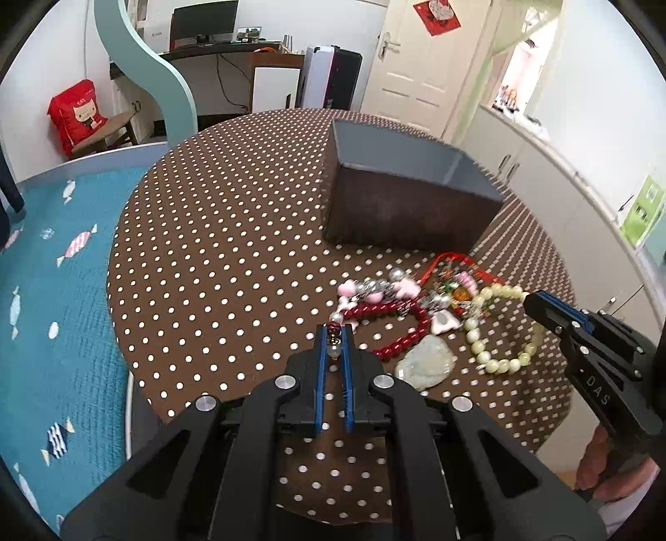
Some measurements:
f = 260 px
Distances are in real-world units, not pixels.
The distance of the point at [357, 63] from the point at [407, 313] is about 1.74 m.
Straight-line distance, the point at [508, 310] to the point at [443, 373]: 0.11 m.
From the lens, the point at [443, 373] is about 0.13 m away.
